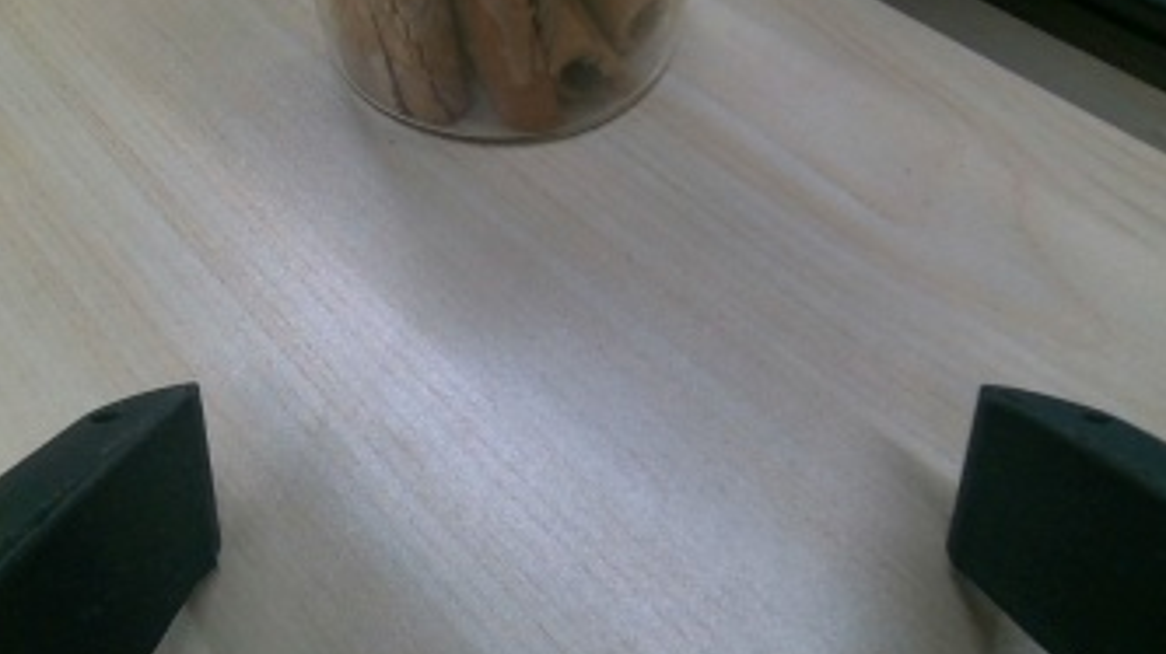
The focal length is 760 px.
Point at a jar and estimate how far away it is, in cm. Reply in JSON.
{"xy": [502, 40], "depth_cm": 11.1}
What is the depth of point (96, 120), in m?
0.130
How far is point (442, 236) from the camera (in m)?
0.118
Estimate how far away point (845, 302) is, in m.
0.113
